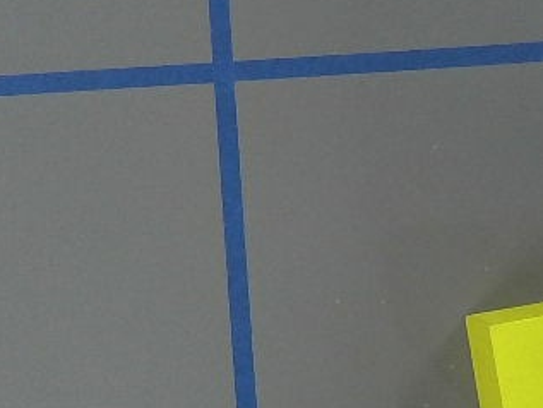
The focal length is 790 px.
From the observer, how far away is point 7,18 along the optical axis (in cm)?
40.4

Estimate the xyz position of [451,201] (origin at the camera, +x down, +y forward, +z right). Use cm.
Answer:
(-0.1, 39.3, 9.0)

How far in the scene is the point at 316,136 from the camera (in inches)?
15.62

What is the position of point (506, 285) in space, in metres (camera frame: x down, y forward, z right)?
(0.041, 0.390, 0.117)

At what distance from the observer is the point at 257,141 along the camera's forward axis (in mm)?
398

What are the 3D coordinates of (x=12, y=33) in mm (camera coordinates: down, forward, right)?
(-84, 404, -127)

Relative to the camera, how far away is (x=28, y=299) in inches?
15.61

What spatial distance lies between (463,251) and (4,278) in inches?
8.93

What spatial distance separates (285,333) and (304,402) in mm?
35

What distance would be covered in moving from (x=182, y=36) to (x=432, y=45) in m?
0.125

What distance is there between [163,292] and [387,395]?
0.122m

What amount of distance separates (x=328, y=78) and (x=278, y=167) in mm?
51

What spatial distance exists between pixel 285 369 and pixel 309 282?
45 millimetres

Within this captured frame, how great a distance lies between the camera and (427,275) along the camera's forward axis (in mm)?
391

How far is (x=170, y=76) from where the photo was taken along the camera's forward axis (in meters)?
0.401

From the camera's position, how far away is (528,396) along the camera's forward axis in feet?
1.106

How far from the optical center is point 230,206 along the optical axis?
0.396 m

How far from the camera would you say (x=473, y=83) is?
1.299 ft
